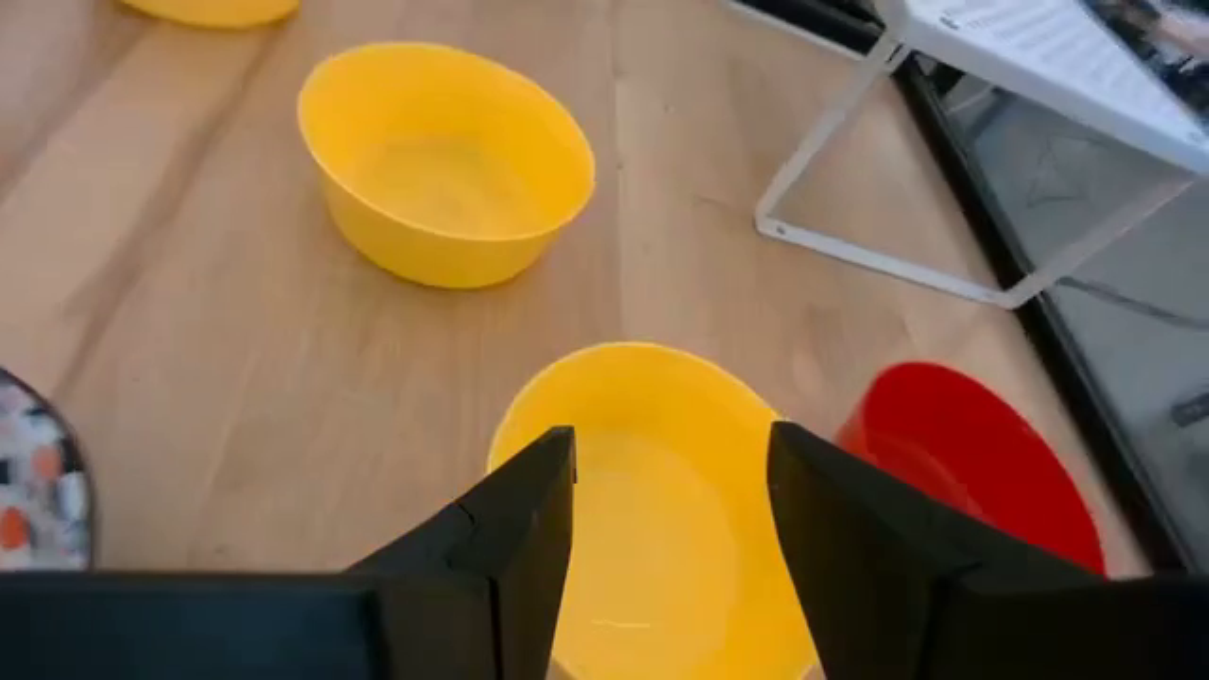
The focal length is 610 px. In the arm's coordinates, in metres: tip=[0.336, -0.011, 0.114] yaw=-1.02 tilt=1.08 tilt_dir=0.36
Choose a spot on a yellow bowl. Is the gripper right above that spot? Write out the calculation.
Yellow bowl: pixel (450, 150)
Spot straight below the gripper: (514, 622)
Error right in the picture ≈ -0.057 m
Error up in the picture ≈ 0.212 m
Picture right, in the arm's axes = (cos(yaw), sin(yaw)) = (cos(-1.02), sin(-1.02)) = (0.523, -0.852)
Picture up, in the arm's axes = (-sin(yaw), cos(yaw)) = (0.852, 0.523)
Move = error right × picture right + error up × picture up = -0.057 × (0.523, -0.852) + 0.212 × (0.852, 0.523) = (0.151, 0.159) m
Target = tip + move = (0.336, -0.011) + (0.151, 0.159) = (0.487, 0.148) m
Distance to move = √(0.151² + 0.159²) = 0.219 m
Lined up (within 0.02 m)? 0.219 ≥ 0.02, so no
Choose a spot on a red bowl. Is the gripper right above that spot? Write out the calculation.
Red bowl: pixel (934, 427)
Spot straight below the gripper: (514, 622)
Error right in the picture ≈ 0.194 m
Error up in the picture ≈ 0.102 m
Picture right, in the arm's axes = (cos(yaw), sin(yaw)) = (cos(-1.02), sin(-1.02)) = (0.523, -0.852)
Picture up, in the arm's axes = (-sin(yaw), cos(yaw)) = (0.852, 0.523)
Move = error right × picture right + error up × picture up = 0.194 × (0.523, -0.852) + 0.102 × (0.852, 0.523) = (0.188, -0.112) m
Target = tip + move = (0.336, -0.011) + (0.188, -0.112) = (0.524, -0.123) m
Distance to move = √(0.188² + (-0.112)²) = 0.219 m
Lined up (within 0.02 m)? 0.219 ≥ 0.02, so no
